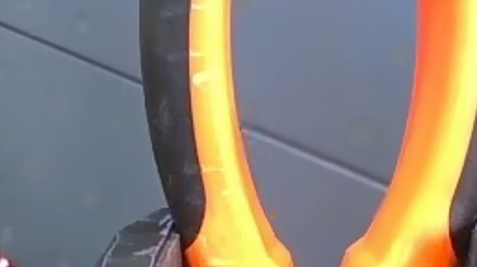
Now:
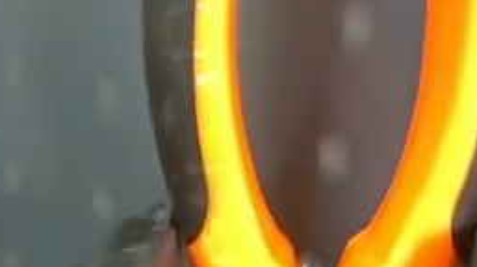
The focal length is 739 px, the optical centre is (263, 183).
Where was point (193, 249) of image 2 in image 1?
moved
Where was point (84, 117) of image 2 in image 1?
out of view
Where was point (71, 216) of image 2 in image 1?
out of view
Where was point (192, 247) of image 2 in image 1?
moved
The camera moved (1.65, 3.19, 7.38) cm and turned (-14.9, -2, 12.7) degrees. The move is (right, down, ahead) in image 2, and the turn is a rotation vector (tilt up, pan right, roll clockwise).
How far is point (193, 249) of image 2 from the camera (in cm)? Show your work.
Same point in image 1: it moved, so can't triangulate
Depth by eye ≈ 12.3 cm
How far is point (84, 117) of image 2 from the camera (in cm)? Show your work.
Same point in image 1: out of view, so can't triangulate
Depth by eye ≈ 16.3 cm
